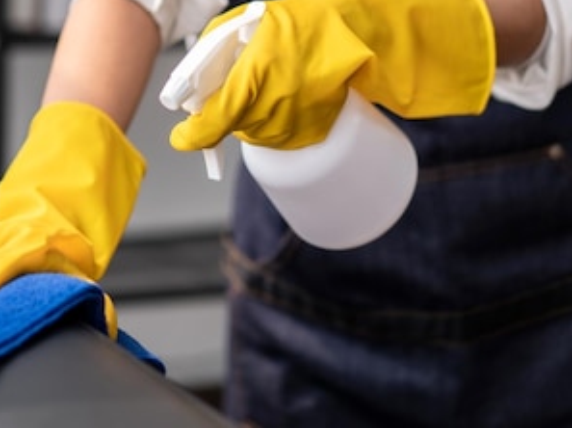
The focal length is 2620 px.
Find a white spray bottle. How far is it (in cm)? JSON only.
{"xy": [316, 172], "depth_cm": 176.2}
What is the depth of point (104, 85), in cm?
195.2
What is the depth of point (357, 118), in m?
1.773
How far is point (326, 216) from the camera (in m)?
1.780
